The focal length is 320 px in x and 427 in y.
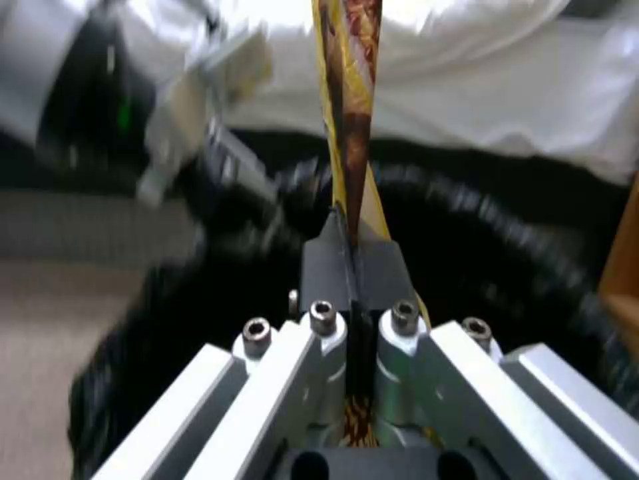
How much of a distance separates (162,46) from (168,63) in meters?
0.02

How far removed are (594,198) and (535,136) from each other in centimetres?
25.3

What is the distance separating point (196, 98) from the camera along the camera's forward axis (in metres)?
0.18

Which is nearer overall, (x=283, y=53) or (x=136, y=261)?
(x=283, y=53)

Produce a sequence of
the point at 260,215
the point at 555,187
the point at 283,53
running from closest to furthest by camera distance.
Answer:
the point at 260,215 < the point at 283,53 < the point at 555,187

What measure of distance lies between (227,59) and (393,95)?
0.52 m

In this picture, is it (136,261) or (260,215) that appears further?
(136,261)

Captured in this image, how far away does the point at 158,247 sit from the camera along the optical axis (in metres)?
0.79

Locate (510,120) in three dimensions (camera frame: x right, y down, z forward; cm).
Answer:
(40.9, -19.5, 69.1)

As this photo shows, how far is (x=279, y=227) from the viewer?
0.23m

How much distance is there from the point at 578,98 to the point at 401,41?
42.5 centimetres

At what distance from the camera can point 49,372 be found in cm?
55.4

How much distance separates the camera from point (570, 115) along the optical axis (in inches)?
27.43

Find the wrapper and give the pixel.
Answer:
(350, 107)

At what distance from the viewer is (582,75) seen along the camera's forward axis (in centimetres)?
68.7

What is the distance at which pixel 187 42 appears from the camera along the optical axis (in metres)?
0.57

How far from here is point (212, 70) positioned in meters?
0.18

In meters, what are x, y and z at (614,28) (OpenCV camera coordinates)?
(0.630, -0.342, 0.687)
